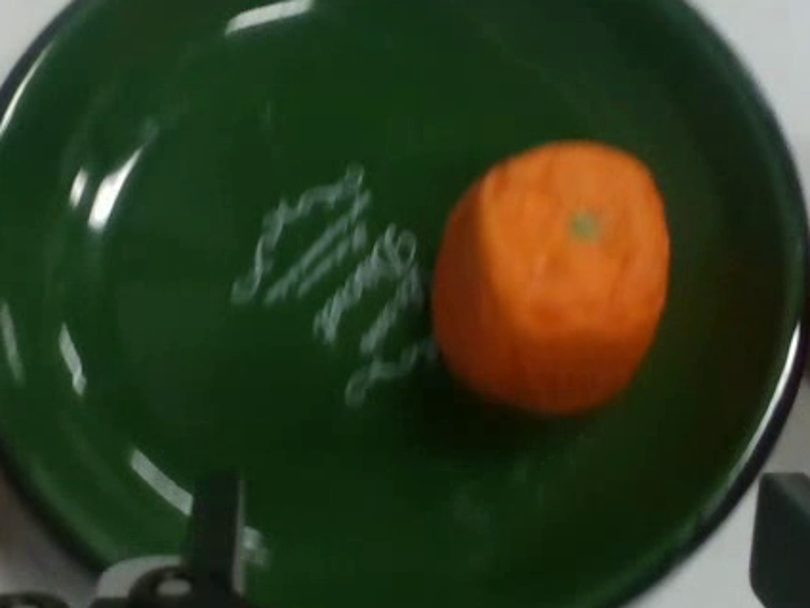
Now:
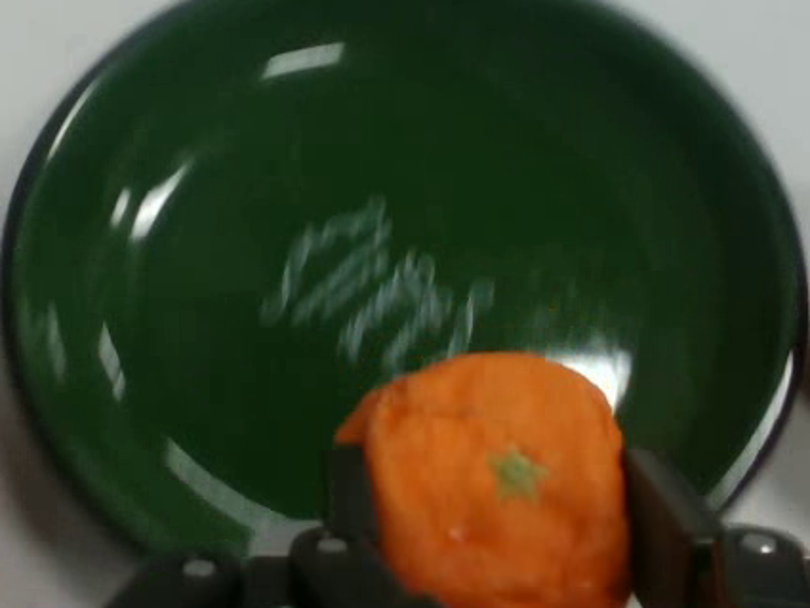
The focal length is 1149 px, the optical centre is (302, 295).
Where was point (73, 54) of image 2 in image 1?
[28, 11]
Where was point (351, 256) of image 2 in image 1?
[327, 230]
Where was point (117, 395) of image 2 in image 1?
[76, 394]
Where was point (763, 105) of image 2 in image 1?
[770, 58]
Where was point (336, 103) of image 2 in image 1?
[311, 64]
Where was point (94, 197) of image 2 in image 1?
[51, 171]
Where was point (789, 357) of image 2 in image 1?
[795, 331]
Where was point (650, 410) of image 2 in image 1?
[646, 394]
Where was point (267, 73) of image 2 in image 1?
[236, 25]
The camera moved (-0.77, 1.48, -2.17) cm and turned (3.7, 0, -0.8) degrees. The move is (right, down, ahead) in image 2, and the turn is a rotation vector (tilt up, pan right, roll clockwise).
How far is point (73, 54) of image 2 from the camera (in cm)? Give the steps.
Match in image 1: (28, 11)
Lens distortion: small
With the camera's turn undone = (28, 11) rotated by (-3.7, 0, 0.8) degrees = (35, 85)
Disparity in x = 35 - 73 = -38 px
Pixels from centre = 35 - 302 = -267 px
Depth = (focal length × move right - pixels from centre × move ahead) / disparity = (1149 × (-0.77) - (-267) × (-2.17)) / (-38) = (-884.73 - 579.39) / (-38) = -1464.12 / (-38) = 38.5 cm
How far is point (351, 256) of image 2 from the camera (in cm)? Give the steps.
Match in image 1: (327, 230)
Lens distortion: small
With the camera's turn undone = (327, 230) rotated by (-3.7, 0, 0.8) degrees = (327, 305)
Disparity in y = 305 - 256 = 49 px
Pixels from centre = 305 - 295 = 10 px
Depth = (focal length × move down - pixels from centre × move ahead) / disparity = (1149 × 1.48 - 10 × (-2.17)) / 49 = (1700.52 - (-21.7)) / 49 = 1722.22 / 49 = 35.1 cm
